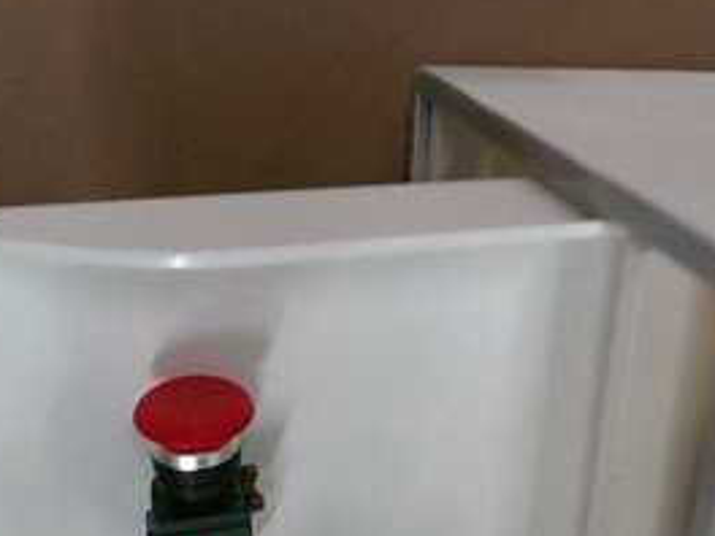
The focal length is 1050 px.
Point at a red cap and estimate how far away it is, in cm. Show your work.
Location: (193, 412)
Endpoints: (134, 414), (253, 414)
Apparent size = 253 − 134 = 119 px
Physical size ≈ 3.8 cm
Depth = focal length × physical size ÷ apparent size = 1050 × 3.8 ÷ 119 = 33.5 cm
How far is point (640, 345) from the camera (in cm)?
31.4
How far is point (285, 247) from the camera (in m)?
0.292
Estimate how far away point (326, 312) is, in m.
0.363
